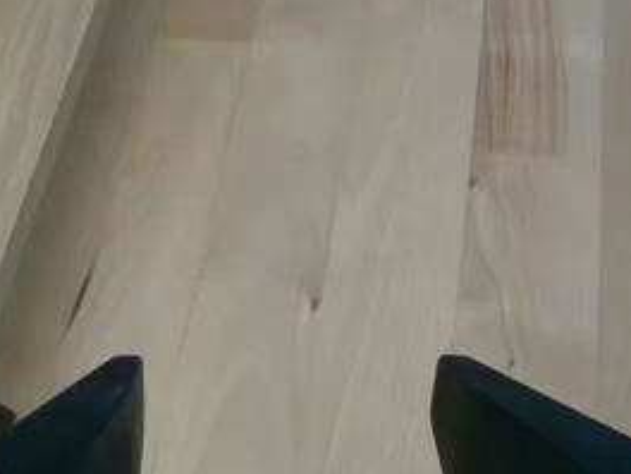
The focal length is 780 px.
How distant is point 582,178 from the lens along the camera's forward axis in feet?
1.00

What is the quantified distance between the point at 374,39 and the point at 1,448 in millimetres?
287

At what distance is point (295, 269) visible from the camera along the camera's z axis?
291 mm

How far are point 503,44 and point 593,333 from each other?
4.96 inches

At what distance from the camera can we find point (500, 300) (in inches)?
11.19

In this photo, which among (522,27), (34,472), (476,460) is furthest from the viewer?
(522,27)

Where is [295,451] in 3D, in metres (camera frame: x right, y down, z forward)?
(-0.008, 0.073, 0.262)

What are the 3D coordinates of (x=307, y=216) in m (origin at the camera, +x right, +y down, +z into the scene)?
(-0.004, -0.008, 0.300)

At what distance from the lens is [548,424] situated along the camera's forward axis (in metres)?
0.08

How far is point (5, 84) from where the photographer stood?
10.78 inches

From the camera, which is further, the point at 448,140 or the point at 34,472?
the point at 448,140

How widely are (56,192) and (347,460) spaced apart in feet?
0.51

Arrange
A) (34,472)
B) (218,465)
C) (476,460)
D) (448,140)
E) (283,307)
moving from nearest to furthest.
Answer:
(34,472) → (476,460) → (218,465) → (283,307) → (448,140)

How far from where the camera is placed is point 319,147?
31.3 cm

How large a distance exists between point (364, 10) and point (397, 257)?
0.12 m

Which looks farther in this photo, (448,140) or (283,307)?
(448,140)

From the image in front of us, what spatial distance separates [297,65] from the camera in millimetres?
331

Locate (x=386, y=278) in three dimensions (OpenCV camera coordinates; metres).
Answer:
(0.024, 0.016, 0.288)

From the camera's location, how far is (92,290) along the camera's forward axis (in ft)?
0.95

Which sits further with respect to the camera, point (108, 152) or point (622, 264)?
point (108, 152)

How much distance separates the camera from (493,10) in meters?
0.34

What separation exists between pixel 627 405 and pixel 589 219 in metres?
0.07

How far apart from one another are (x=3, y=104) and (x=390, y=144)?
14.8cm
